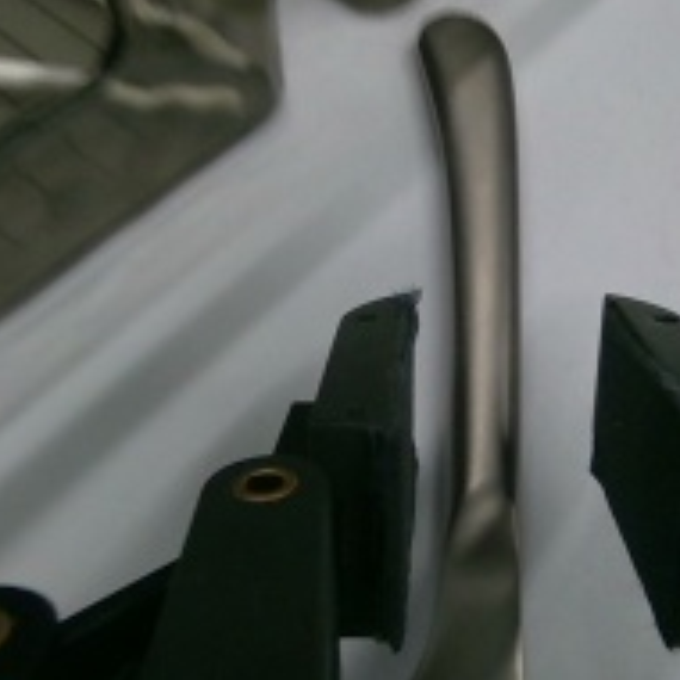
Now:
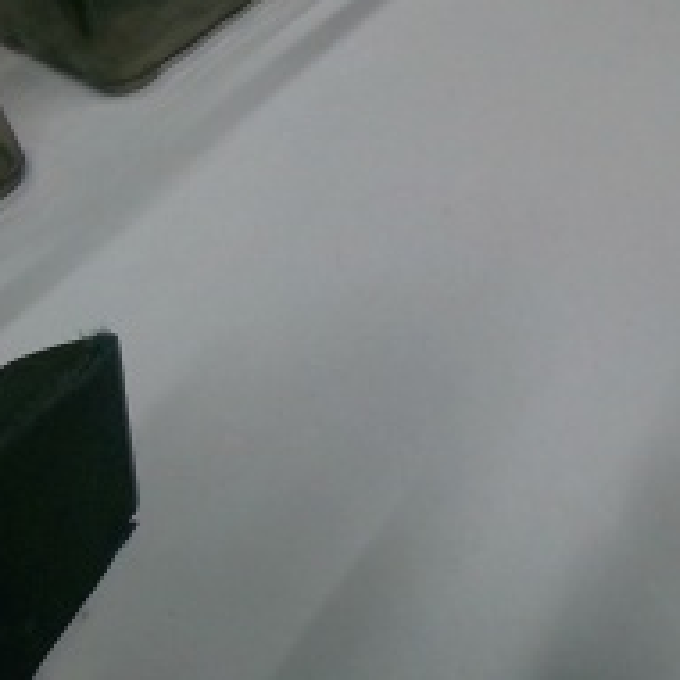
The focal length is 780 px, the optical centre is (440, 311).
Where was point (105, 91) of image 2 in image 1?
[358, 7]
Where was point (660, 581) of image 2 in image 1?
out of view
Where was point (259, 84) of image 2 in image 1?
[536, 15]
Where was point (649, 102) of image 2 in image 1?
out of view
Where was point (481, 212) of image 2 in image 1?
out of view
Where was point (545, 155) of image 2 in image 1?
out of view
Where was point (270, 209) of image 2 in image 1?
[572, 175]
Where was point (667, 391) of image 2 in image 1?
out of view
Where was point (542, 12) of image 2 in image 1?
out of view
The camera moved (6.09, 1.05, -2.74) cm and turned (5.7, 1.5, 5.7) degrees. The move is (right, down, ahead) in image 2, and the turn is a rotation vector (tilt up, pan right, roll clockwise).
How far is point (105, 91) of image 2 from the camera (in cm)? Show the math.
Match in image 1: (358, 7)
Lens distortion: small
With the camera's turn undone = (358, 7) rotated by (-5.7, -1.5, -5.7) degrees = (315, 103)
Parallax in x = 315 − 105 = 210 px
Pixels from centre = 315 − 440 = -125 px
Depth = (focal length × move right − pixels from centre × move ahead) / parallax = (780 × 6.09 − (-125) × (-2.74)) / 210 = (4750.2 − 342.5) / 210 = 4407.7 / 210 = 21.0 cm
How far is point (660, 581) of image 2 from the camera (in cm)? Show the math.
Match in image 1: out of view, so can't triangulate
Estimated depth ≈ 13.7 cm
